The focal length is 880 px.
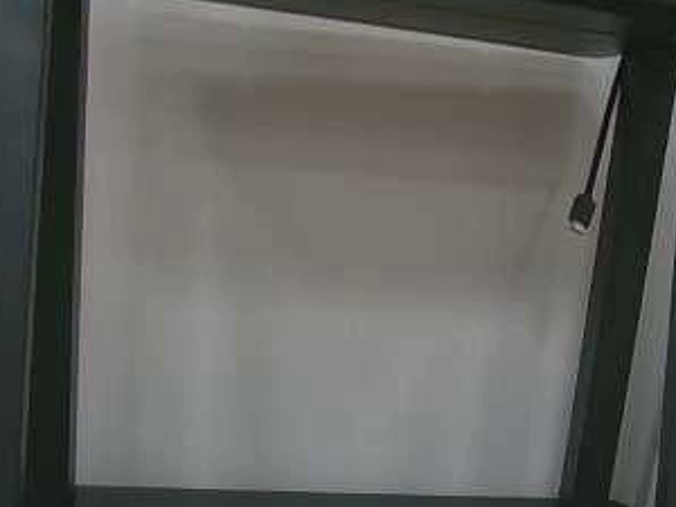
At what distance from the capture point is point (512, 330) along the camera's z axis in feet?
3.11

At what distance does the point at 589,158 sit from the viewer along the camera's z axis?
926 millimetres

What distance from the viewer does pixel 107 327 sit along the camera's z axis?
924 mm

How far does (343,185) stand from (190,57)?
19.0 centimetres

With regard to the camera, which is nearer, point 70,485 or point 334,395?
point 70,485

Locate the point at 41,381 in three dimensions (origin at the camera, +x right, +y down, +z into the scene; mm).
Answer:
(-256, 114, 792)

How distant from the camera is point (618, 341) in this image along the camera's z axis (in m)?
0.83

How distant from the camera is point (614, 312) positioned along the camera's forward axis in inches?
32.64

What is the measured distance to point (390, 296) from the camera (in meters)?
0.94

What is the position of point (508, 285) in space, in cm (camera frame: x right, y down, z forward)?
(18.3, 3.4, 94.1)

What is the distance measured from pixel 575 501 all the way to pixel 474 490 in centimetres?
14.2

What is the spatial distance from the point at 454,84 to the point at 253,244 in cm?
26.0

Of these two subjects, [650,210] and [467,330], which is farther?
[467,330]

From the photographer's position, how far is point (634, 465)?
3.126ft

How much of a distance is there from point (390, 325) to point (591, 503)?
0.28m

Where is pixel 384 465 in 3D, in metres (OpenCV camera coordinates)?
(0.050, 0.235, 0.961)

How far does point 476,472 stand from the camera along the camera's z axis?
0.97 m

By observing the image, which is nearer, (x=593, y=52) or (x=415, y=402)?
(x=593, y=52)

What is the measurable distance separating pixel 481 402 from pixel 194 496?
1.050 ft

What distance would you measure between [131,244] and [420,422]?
354 millimetres

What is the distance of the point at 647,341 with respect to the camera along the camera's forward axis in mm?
942
